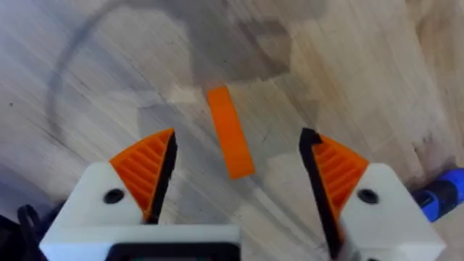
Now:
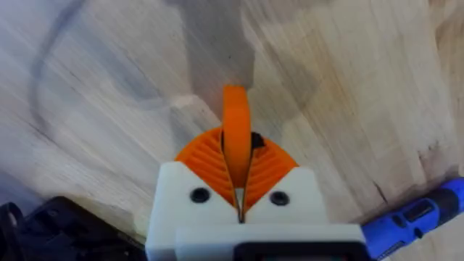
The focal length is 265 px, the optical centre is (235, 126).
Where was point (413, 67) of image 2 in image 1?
[398, 62]
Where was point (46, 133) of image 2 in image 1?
[59, 138]
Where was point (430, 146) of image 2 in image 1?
[424, 138]
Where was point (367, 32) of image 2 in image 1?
[351, 31]
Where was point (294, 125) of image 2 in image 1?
[289, 123]
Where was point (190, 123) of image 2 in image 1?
[191, 124]
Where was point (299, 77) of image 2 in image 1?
[290, 76]
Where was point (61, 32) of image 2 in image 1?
[72, 46]
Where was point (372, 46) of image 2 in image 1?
[357, 44]
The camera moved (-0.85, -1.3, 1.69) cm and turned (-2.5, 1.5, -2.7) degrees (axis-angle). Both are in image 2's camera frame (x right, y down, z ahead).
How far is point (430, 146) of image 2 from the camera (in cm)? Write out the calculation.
Same point in image 1: (424, 138)
Lens distortion: small
With the camera's turn undone = (424, 138) rotated by (2.5, -1.5, 2.7) degrees = (413, 135)
Disparity in x = 413 - 430 = -17 px
Pixels from centre = 413 - 235 = 178 px
Depth = (focal length · move right - pixels from centre · move ahead) / disparity = (265 · (-0.85) - 178 · 1.69) / (-17) = (-225.25 - 300.82) / (-17) = -526.07 / (-17) = 30.9 cm
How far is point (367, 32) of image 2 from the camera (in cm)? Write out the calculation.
Same point in image 1: (351, 31)
Lens distortion: small
With the camera's turn undone = (351, 31) rotated by (2.5, -1.5, 2.7) degrees = (349, 24)
Disparity in x = 349 - 367 = -18 px
Pixels from centre = 349 - 235 = 114 px
Depth = (focal length · move right - pixels from centre · move ahead) / disparity = (265 · (-0.85) - 114 · 1.69) / (-18) = (-225.25 - 192.66) / (-18) = -417.91 / (-18) = 23.2 cm
